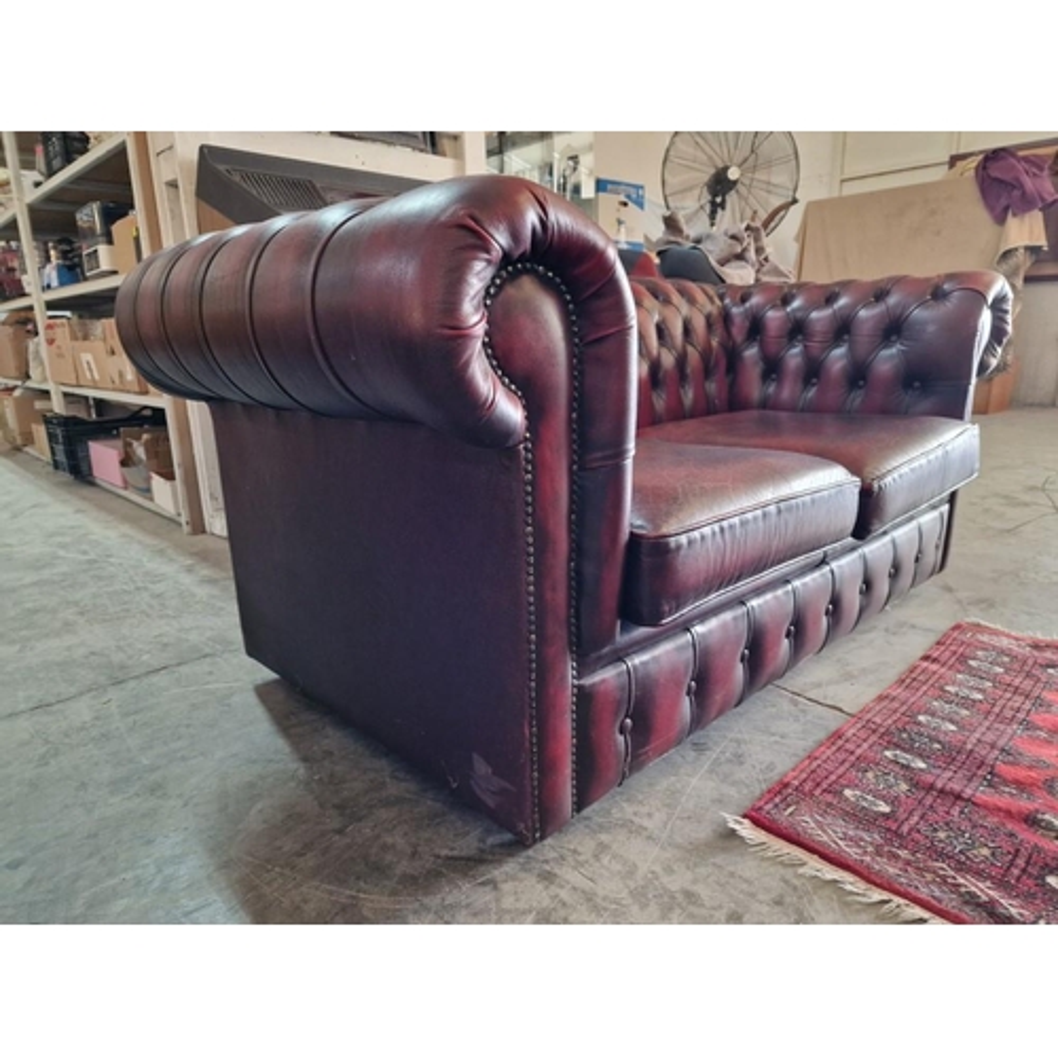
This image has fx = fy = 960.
### I'm trying to tell which is farther from the camera, the cardboard box at x=121, y=365 or the spot at x=320, y=274.
The cardboard box at x=121, y=365, it's more distant.

### What's the distance from my viewpoint to the plastic storage crate?
It's about 4.68 m away.

### At what distance from the camera does the spot at x=834, y=354 appear?
Somewhere near 2.78 m.

### Work out how far the spot at x=1033, y=180 is from the camera's viewpoint.
The spot at x=1033, y=180 sits about 5.43 m away.

### Tell me the distance from the viewpoint to the spot at x=678, y=589.
I'd say 1.77 m.

### The plastic storage crate at x=83, y=432 and the cardboard box at x=121, y=365: distance?
Approximately 1.01 m.

